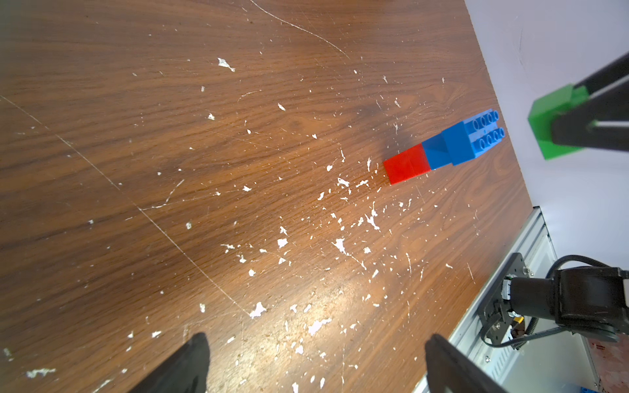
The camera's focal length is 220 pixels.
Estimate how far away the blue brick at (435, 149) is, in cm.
22.7
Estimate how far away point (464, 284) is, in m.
0.360
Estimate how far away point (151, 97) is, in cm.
17.5
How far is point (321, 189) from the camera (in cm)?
24.4
